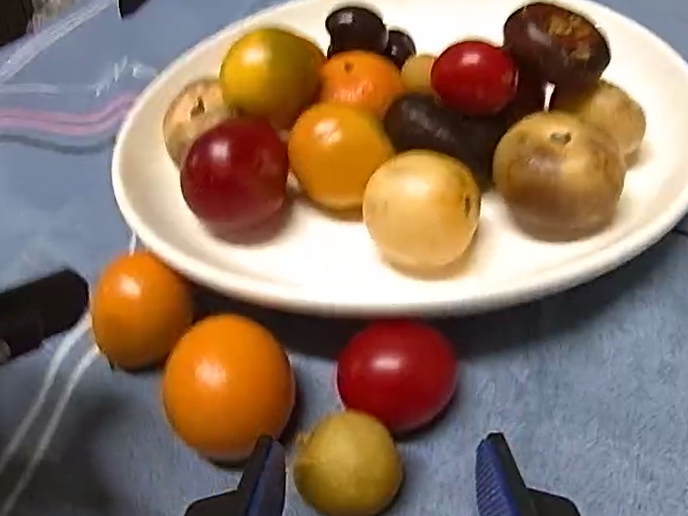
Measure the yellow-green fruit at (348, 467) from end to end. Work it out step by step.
Physical size ~ 2.6 cm
Endpoints: (313, 429), (385, 508)
Size in pixels = sqrt((385 - 313)**2 + (508 - 429)**2) = 107 px
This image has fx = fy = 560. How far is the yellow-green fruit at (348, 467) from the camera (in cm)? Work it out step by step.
Distance = focal length * physical size / size in pixels = 560 * 2.6 / 107 = 13.6 cm
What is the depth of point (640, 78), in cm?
22.6
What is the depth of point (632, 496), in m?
0.132
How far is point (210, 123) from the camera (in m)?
0.212
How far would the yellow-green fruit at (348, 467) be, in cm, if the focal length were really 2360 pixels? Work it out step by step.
Distance = focal length * physical size / size in pixels = 2360 * 2.6 / 107 = 57.3 cm
